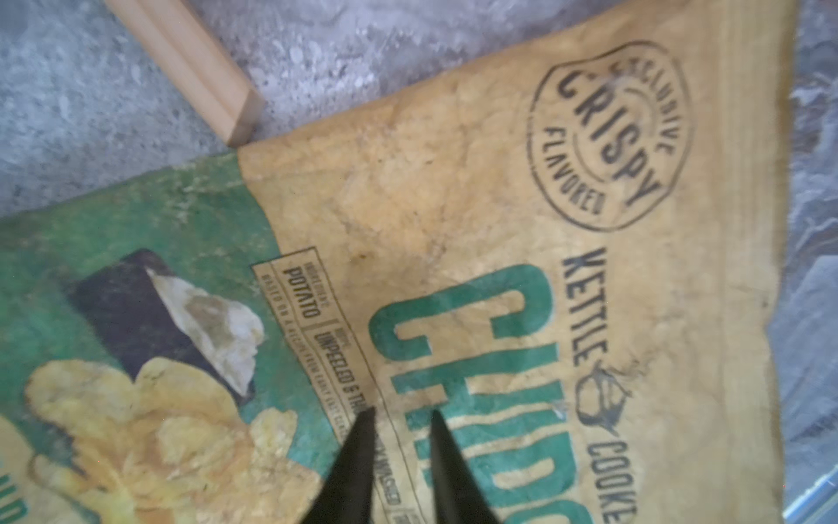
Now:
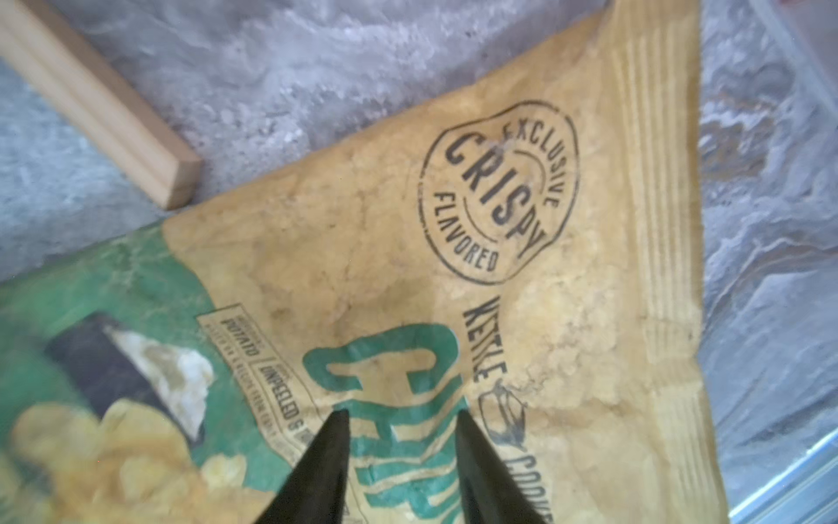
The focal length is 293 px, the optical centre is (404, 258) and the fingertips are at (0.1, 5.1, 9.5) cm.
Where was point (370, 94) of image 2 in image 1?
[447, 43]
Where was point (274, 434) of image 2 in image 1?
[328, 393]
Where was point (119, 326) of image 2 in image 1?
[164, 271]
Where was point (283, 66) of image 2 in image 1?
[361, 5]
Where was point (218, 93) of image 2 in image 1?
[290, 29]
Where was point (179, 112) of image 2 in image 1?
[246, 46]
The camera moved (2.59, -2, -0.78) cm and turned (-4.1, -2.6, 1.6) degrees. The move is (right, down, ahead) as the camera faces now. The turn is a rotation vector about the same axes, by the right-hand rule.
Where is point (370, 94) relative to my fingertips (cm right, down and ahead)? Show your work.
Same point in image 1: (447, 43)
Lens distortion: small
With the camera's turn undone = (447, 43) rotated by (4.1, 2.6, -1.6) degrees = (457, 6)
Parallax in y = 6 − 94 = -88 px
Pixels from centre = 6 − 258 = -252 px
Depth = (focal length × move down − pixels from centre × move ahead) ÷ parallax = (293 × (-2) − (-252) × (-0.78)) ÷ (-88) = (-586 − 196.56) ÷ (-88) = -782.56 ÷ (-88) = 8.9 cm
Right of the camera ≈ -1.0 cm
Down from the camera ≈ -4.6 cm
Offset = (right, down, depth) − fingertips = (-1.0, -4.6, 8.9) − (0.1, 5.1, 9.5) = (-1.1, -9.7, -0.6) cm
Between the fingers? no
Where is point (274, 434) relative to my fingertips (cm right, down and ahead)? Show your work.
Same point in image 1: (328, 393)
Lens distortion: small
With the camera's turn undone = (328, 393) rotated by (4.1, 2.6, -1.6) degrees = (347, 369)
Parallax in x = 347 − 274 = 73 px
Pixels from centre = 347 − 404 = -57 px
Depth = (focal length × move right − pixels from centre × move ahead) ÷ parallax = (293 × 2.59 − (-57) × (-0.78)) ÷ 73 = (758.87 − 44.46) ÷ 73 = 714.41 ÷ 73 = 9.8 cm
Right of the camera ≈ -4.3 cm
Down from the camera ≈ 5.5 cm
Offset = (right, down, depth) − fingertips = (-4.3, 5.5, 9.8) − (0.1, 5.1, 9.5) = (-4.4, 0.4, 0.3) cm
Between the fingers? maybe
